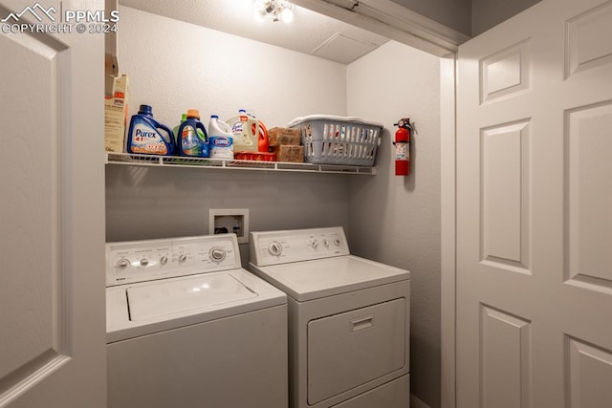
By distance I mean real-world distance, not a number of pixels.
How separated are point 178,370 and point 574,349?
1432mm

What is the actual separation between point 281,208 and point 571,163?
1.56 meters

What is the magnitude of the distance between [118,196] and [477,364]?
2.02 m

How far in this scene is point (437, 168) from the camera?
68.6 inches

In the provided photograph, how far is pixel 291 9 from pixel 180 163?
1049 mm

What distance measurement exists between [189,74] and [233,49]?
351 millimetres

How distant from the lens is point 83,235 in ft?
2.15

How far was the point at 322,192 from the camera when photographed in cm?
233

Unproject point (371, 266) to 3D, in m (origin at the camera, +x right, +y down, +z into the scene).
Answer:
(0.40, 0.38, 1.82)

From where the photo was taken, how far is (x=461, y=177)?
1.49 metres

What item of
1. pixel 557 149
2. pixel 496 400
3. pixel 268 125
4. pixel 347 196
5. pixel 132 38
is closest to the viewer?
pixel 557 149

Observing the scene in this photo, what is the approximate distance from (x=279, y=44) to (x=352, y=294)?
1.73m

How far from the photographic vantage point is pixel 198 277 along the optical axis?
1.58 m

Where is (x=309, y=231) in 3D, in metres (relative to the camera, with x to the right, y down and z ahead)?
(0.02, 0.19, 2.06)

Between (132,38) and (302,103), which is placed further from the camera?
(302,103)

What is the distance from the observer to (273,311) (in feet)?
4.20

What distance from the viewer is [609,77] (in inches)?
38.5

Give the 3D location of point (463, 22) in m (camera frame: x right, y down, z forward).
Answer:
(0.79, -0.91, 1.51)

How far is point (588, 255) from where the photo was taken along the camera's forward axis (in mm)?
1041

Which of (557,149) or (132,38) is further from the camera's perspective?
(132,38)

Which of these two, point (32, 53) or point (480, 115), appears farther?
point (480, 115)

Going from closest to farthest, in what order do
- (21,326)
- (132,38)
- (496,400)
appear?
(21,326) < (496,400) < (132,38)

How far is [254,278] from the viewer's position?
61.6 inches
